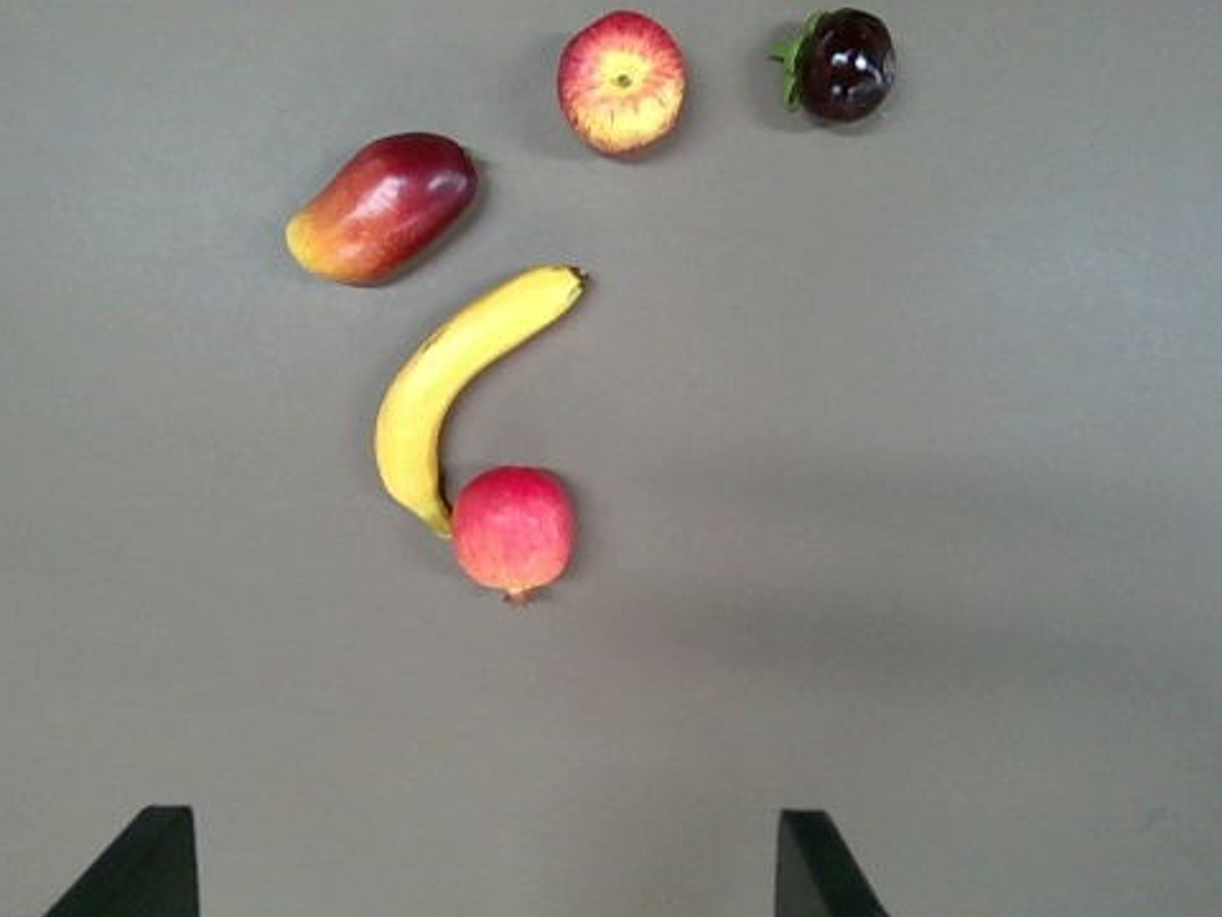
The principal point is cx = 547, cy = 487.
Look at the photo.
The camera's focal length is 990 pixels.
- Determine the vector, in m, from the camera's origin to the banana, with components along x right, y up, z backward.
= (-0.017, 0.108, -0.601)
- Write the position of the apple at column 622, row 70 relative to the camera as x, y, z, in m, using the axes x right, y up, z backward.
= (0.042, 0.233, -0.549)
